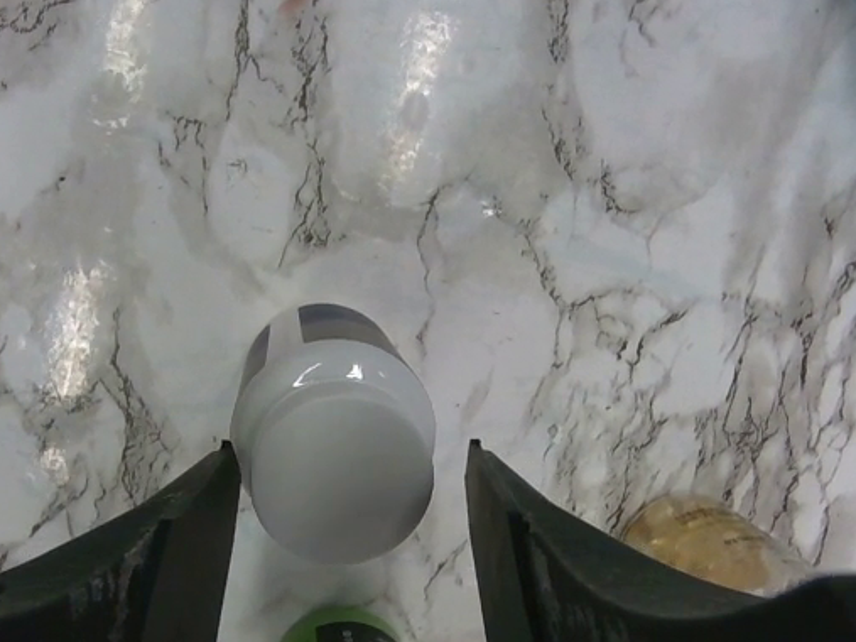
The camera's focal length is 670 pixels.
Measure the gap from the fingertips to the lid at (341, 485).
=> 12 mm
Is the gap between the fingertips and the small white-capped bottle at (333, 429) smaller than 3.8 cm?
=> yes
